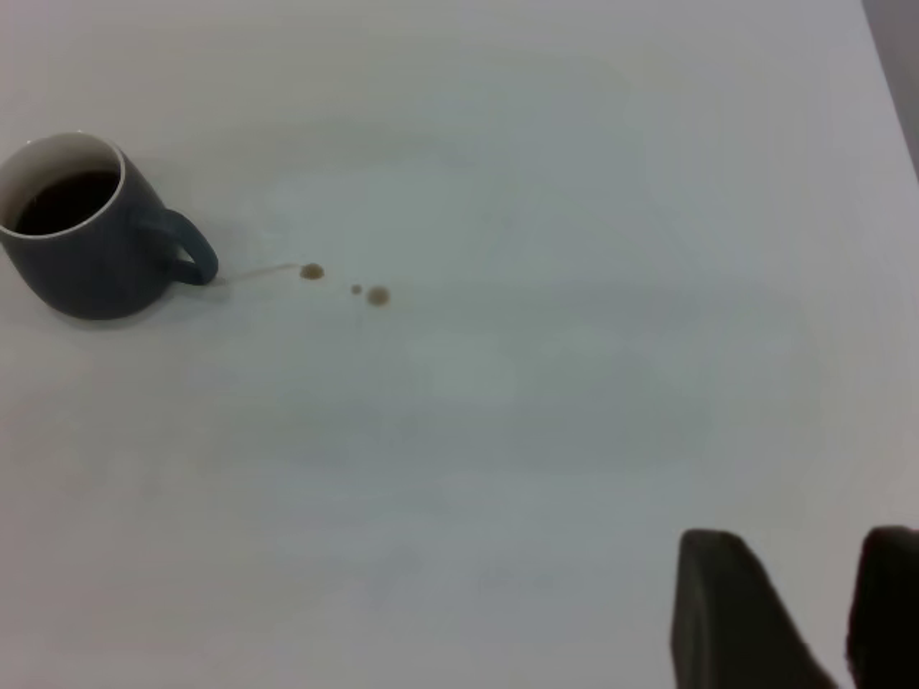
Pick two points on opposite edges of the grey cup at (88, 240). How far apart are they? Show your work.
Real size ≈ 9.8 cm
Edges: (34, 292), (148, 183)
Size in pixels = √((148 - 34)² + (292 - 183)²) = 158 px
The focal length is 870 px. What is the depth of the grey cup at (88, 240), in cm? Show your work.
Depth = focal length × real size / size in pixels = 870 × 9.8 / 158 = 54.0 cm
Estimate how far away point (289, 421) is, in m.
0.523
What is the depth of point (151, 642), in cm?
46.0
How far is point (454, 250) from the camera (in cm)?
58.5
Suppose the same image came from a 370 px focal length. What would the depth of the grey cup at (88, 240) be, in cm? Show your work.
Depth = focal length × real size / size in pixels = 370 × 9.8 / 158 = 22.9 cm
